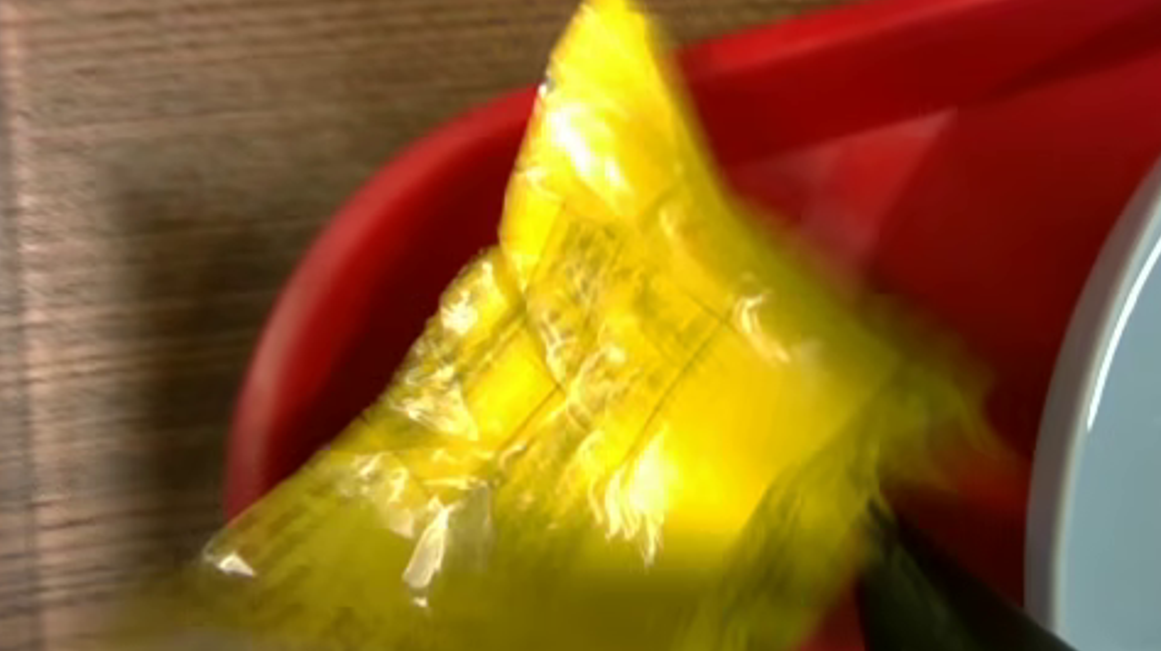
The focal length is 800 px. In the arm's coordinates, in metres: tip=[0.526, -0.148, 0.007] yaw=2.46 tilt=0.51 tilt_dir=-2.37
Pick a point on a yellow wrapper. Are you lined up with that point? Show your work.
Yellow wrapper: pixel (564, 532)
Where the gripper would land: (636, 546)
Offset right in the image: about -0.008 m
Offset up in the image: about 0.007 m
Image right, in the arm's axes = (cos(yaw), sin(yaw)) = (cos(2.46), sin(2.46)) = (-0.777, 0.630)
Image up, in the arm's axes = (-sin(yaw), cos(yaw)) = (-0.630, -0.777)
Move = offset right * image right + offset up * image up = -0.008 * (-0.777, 0.630) + 0.007 * (-0.630, -0.777) = (0.002, -0.010) m
Goal = tip + move = (0.526, -0.148) + (0.002, -0.010) = (0.528, -0.158) m
Distance to move = sqrt(0.002^2 + (-0.010)^2) = 0.010 m
Lined up (within 0.02 m)? 0.010 < 0.02, so yes
